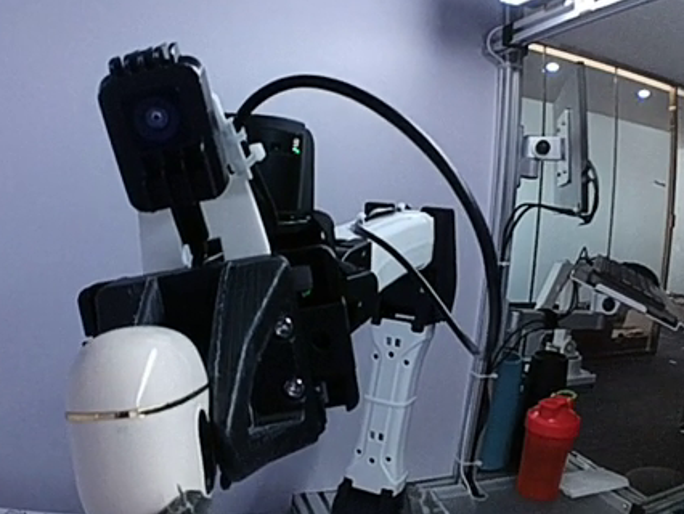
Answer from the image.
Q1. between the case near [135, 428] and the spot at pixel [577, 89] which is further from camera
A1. The spot at pixel [577, 89] is the farther one.

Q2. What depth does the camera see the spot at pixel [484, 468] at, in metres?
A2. It's roughly 0.896 m from the lens.

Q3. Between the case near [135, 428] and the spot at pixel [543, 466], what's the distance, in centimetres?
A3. roughly 86.8 cm

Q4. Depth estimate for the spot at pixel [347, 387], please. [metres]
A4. Roughly 0.204 m from the viewpoint.

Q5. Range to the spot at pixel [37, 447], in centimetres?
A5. Looks like 67.5 cm.

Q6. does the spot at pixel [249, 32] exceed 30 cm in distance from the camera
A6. Yep.

